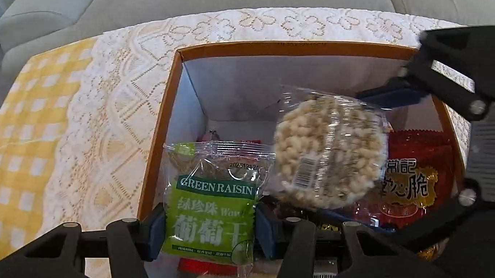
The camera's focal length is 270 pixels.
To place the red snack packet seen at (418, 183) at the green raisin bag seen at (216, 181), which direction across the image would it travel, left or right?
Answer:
left
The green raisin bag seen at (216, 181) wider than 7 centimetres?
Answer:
nope
